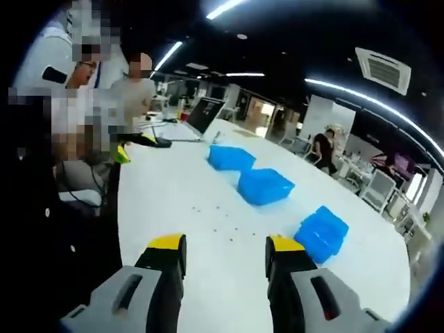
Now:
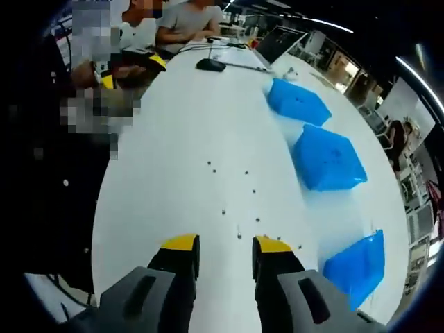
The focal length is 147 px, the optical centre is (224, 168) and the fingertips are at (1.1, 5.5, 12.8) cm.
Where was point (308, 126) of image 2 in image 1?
[243, 170]
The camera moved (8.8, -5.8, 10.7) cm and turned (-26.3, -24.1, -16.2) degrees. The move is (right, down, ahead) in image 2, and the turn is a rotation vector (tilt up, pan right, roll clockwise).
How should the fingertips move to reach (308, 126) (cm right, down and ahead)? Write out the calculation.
In image 1: (243, 170)
Lens distortion: too large to triangulate
Estimated depth ≈ 24.1 cm
Right of the camera ≈ 16.0 cm
Down from the camera ≈ -8.0 cm
From the fingertips = (right, down, depth) − fingertips = (16.0, -8.0, 24.1) − (1.1, 5.5, 12.8) = (14.9, -13.5, 11.3) cm
Between the fingers? no
